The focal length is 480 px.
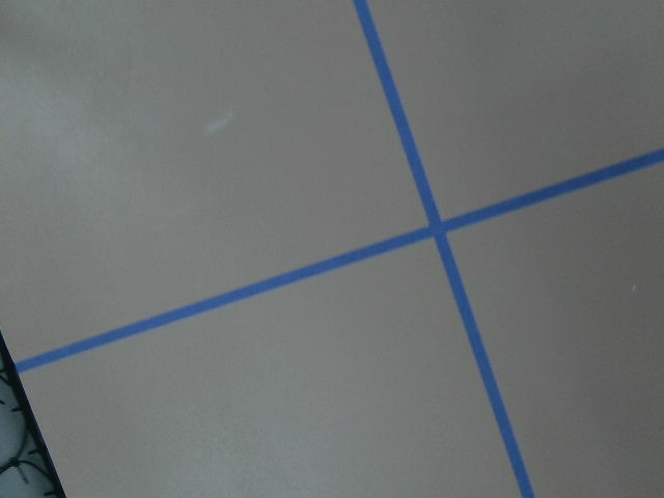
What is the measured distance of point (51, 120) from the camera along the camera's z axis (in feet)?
1.341

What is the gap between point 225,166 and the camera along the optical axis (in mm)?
400

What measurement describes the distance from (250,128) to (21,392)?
32.4 centimetres

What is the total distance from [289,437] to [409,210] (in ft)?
0.722

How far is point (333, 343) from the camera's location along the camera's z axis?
0.407 metres

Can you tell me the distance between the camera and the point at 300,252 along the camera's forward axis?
402 millimetres

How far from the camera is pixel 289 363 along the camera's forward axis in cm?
41.2

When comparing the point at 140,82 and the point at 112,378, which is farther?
the point at 112,378

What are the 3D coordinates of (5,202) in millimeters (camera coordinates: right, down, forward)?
(-285, -43, 419)

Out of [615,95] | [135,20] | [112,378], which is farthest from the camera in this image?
[112,378]

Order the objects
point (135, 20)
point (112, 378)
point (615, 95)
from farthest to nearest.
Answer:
point (112, 378)
point (135, 20)
point (615, 95)

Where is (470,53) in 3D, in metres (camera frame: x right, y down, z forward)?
(0.107, -0.154, 0.375)

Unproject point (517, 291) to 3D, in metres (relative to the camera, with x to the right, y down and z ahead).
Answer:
(0.149, 0.032, 0.390)

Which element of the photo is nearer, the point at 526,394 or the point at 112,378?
the point at 526,394

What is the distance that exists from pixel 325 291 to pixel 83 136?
0.796 feet

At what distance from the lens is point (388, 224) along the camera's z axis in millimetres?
393

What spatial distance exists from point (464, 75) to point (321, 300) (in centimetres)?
21.3

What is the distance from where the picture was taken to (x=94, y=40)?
400mm

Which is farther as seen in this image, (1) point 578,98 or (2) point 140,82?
(2) point 140,82

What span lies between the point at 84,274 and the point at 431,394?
31.5cm

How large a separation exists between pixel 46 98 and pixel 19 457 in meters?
0.328

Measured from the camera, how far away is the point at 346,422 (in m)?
0.413

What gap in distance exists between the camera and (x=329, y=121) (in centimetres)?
38.9
